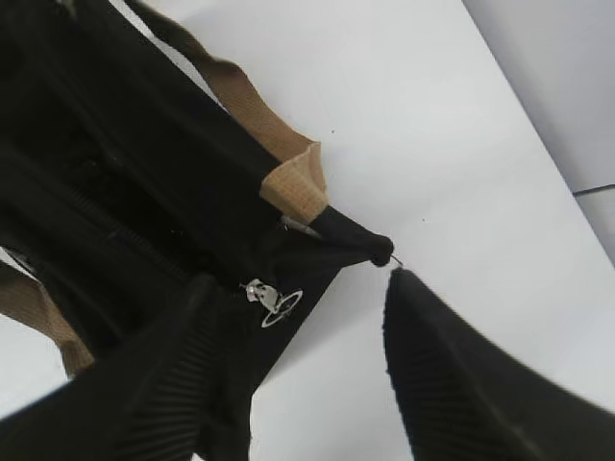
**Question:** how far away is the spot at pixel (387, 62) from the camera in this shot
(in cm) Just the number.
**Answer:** 37.8

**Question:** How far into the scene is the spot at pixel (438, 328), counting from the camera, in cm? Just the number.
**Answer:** 8.9

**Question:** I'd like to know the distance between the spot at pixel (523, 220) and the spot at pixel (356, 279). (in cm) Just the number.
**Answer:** 14.2

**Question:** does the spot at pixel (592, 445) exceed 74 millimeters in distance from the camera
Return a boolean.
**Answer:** False

